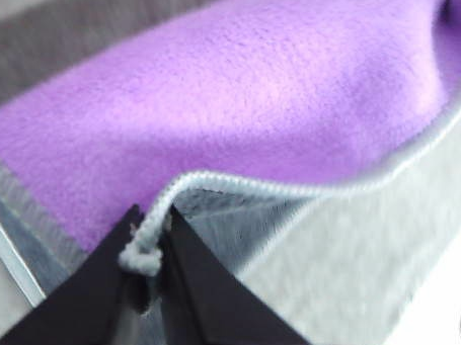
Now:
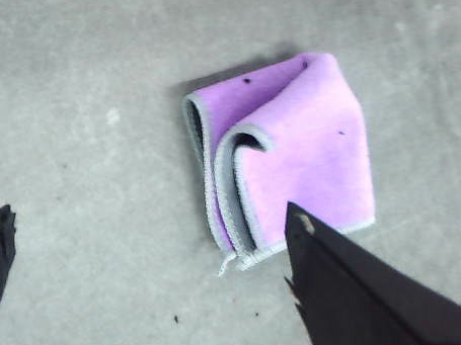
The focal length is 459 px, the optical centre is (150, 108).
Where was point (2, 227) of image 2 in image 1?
on the gripper
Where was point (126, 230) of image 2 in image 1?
out of view
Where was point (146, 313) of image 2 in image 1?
out of view
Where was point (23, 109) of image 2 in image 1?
out of view
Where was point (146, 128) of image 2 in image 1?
out of view
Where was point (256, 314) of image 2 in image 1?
out of view
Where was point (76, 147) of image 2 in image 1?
out of view
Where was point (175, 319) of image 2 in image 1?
out of view
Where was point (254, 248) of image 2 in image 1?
out of view
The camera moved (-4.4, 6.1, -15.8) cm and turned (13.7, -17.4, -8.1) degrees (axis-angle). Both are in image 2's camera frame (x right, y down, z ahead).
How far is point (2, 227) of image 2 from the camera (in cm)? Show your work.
Same point in image 1: it moves with the camera, so can't triangulate
Estimated depth ~ 11.0 cm
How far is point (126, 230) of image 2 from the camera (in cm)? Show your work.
Same point in image 1: out of view, so can't triangulate
Estimated depth ~ 29.8 cm
